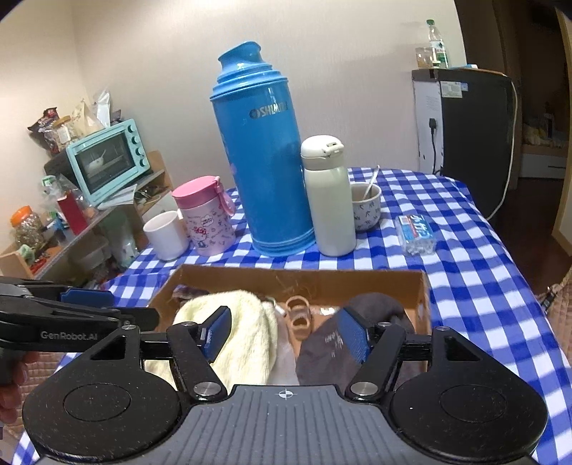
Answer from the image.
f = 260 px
How far is pixel x=432, y=246 to pixel x=94, y=437 in centimeters? Answer: 44 cm
How far is pixel x=261, y=104 to pixel x=121, y=248 in centimeters? Answer: 105 cm
How far is pixel x=91, y=279 to pixel x=452, y=261 in centimeters? Answer: 126 cm
what is distance of pixel x=129, y=78 to the camera
(in centimeters) Answer: 97 cm
closest to cam between pixel x=91, y=279 and pixel x=94, y=437? Answer: pixel x=94, y=437
How much distance separates the camera from pixel x=432, y=246 in centimeters? Answer: 37 cm
Which is farther out, pixel x=121, y=248 or pixel x=261, y=104? Answer: pixel x=121, y=248
